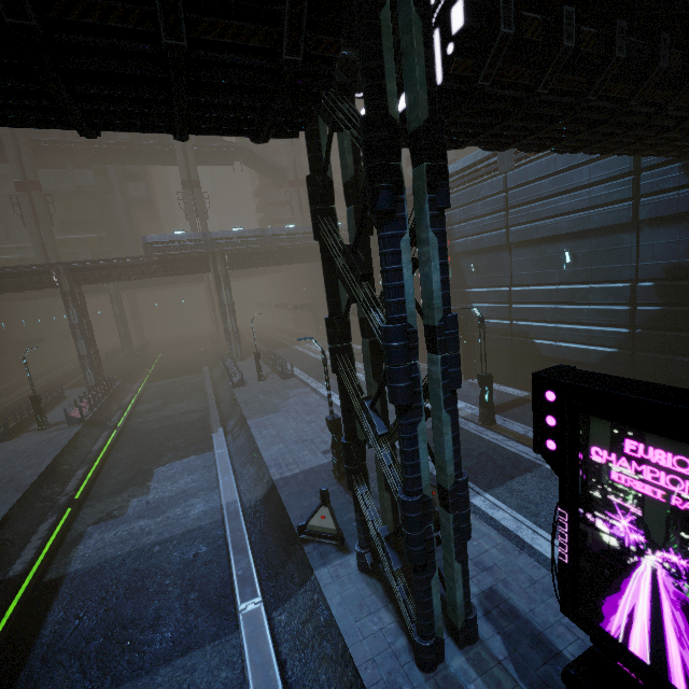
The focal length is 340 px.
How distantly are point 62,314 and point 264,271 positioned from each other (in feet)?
138

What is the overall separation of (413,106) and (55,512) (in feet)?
61.8

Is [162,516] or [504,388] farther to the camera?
[504,388]

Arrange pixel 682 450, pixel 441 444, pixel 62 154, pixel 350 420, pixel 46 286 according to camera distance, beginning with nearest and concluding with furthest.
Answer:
pixel 682 450, pixel 441 444, pixel 350 420, pixel 46 286, pixel 62 154

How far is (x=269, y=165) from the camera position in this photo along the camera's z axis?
161 feet

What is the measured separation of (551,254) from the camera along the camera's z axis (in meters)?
16.9

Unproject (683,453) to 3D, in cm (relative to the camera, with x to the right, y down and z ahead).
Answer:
(303, 98, 308)

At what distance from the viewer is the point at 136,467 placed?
18766 mm

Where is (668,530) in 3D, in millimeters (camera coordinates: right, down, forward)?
(3100, 1779, 3301)

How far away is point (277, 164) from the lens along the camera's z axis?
49531 millimetres

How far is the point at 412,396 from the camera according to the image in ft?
18.5

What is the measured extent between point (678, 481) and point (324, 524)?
29.8 ft

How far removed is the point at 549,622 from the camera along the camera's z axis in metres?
7.17

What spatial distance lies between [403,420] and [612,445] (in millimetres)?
2767

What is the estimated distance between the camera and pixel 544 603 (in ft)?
24.9

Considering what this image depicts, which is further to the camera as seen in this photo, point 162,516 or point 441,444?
point 162,516

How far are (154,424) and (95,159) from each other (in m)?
38.7

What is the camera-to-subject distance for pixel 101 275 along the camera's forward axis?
3228 centimetres

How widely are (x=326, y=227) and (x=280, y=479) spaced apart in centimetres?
1055

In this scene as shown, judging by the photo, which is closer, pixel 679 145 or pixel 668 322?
pixel 679 145

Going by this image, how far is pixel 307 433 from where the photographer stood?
701 inches

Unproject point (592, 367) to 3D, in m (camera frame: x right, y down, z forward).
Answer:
(11.60, 1.08, 16.11)

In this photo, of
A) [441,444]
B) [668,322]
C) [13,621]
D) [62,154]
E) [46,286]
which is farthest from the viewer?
[62,154]
